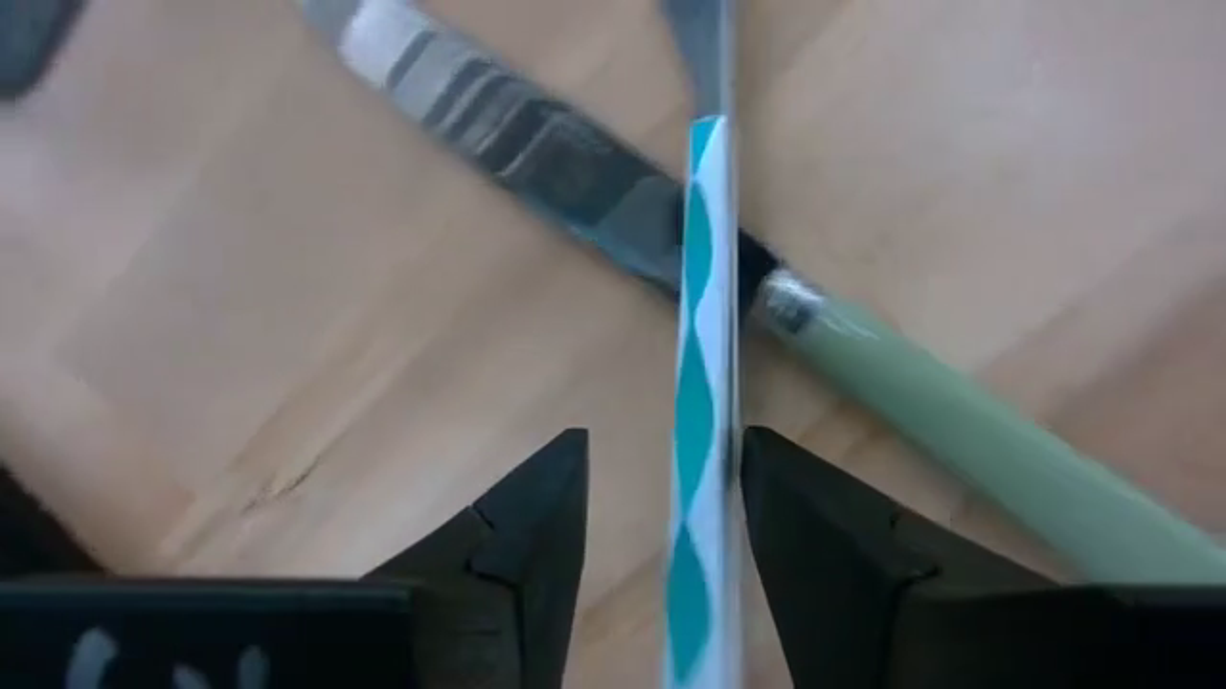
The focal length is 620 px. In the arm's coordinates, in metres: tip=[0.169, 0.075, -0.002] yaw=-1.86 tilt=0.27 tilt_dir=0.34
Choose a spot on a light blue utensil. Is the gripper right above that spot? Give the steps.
Light blue utensil: at (700, 383)
Where the gripper would land: (674, 457)
Error right in the picture ≈ 0.004 m
Error up in the picture ≈ 0.014 m
Picture right, in the arm's axes = (cos(yaw), sin(yaw)) = (cos(-1.86), sin(-1.86)) = (-0.285, -0.958)
Picture up, in the arm's axes = (-sin(yaw), cos(yaw)) = (0.958, -0.285)
Move = error right · picture right + error up · picture up = 0.004 · (-0.285, -0.958) + 0.014 · (0.958, -0.285) = (0.012, -0.008) m
Goal = tip + move = (0.169, 0.075) + (0.012, -0.008) = (0.181, 0.067) m
Length of the move = √(0.012² + (-0.008)²) = 0.014 m
Lined up (within 0.02 m)? 0.014 < 0.02, so yes
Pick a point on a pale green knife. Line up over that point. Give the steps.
Pale green knife: at (897, 383)
Where the gripper would land: (674, 457)
Error right in the picture ≈ 0.038 m
Error up in the picture ≈ 0.012 m
Picture right, in the arm's axes = (cos(yaw), sin(yaw)) = (cos(-1.86), sin(-1.86)) = (-0.285, -0.958)
Picture up, in the arm's axes = (-sin(yaw), cos(yaw)) = (0.958, -0.285)
Move = error right · picture right + error up · picture up = 0.038 · (-0.285, -0.958) + 0.012 · (0.958, -0.285) = (0.001, -0.040) m
Goal = tip + move = (0.169, 0.075) + (0.001, -0.040) = (0.170, 0.035) m
Length of the move = √(0.001² + (-0.040)²) = 0.040 m
Lined up before the move (within 0.02 m)? 0.040 ≥ 0.02, so no
